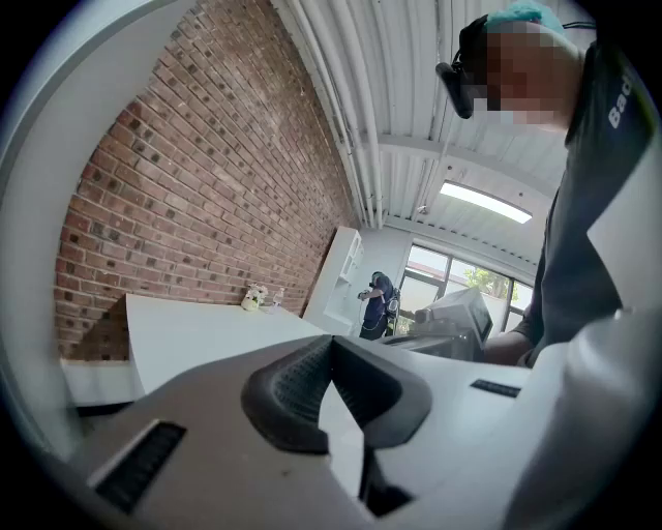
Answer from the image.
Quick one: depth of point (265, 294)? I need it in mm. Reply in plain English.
The camera is 1135 millimeters from point (265, 294).
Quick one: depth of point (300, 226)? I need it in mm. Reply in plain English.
The camera is 1526 millimeters from point (300, 226).
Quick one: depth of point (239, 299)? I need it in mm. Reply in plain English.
The camera is 1041 millimeters from point (239, 299).
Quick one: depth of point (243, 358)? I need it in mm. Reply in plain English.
The camera is 69 millimeters from point (243, 358).
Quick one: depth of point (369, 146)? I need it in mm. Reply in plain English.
The camera is 1565 millimeters from point (369, 146).
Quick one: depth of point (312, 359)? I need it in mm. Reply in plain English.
The camera is 86 millimeters from point (312, 359).
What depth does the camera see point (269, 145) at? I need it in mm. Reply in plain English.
About 857 millimeters from the camera.
